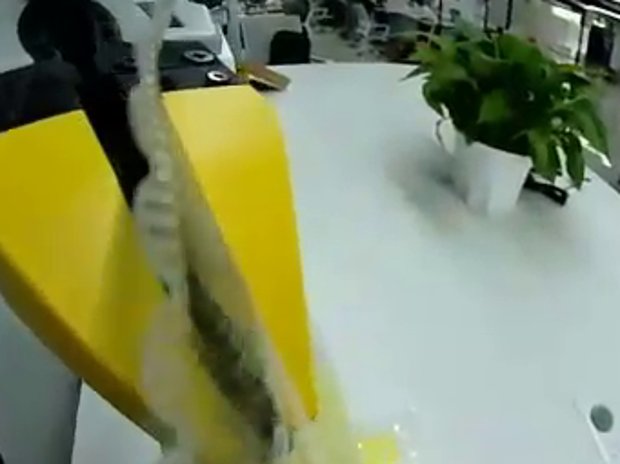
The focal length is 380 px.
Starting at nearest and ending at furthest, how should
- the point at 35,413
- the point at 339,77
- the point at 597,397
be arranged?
the point at 35,413
the point at 597,397
the point at 339,77

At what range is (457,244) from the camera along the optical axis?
0.575 m

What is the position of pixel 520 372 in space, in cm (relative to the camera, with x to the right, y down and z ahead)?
(25.5, 15.3, 38.5)

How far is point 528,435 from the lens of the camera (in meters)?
0.319

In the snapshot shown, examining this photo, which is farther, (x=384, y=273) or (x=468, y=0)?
(x=468, y=0)

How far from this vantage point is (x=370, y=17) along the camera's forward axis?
5045 mm

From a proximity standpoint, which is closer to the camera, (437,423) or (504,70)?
(437,423)

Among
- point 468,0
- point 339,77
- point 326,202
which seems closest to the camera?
point 326,202

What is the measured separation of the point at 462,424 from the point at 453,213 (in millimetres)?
396

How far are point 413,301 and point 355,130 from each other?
0.582 metres

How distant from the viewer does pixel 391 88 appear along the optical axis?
1.320 meters

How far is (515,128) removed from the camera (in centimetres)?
52.9

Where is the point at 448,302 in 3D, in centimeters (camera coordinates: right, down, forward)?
(18.2, 8.7, 47.5)

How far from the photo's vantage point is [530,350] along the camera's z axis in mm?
411

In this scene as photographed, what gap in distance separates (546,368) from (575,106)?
0.396 metres

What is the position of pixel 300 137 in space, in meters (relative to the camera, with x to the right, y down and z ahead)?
(-0.019, -0.227, 0.900)

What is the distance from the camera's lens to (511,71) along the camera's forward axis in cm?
49.6

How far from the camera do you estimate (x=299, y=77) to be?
1426 millimetres

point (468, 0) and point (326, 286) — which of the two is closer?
point (326, 286)

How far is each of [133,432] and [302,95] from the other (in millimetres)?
1101

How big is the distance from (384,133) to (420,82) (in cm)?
66.2

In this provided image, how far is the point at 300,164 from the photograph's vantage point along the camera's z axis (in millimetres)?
777

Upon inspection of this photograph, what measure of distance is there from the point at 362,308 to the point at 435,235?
0.672 ft
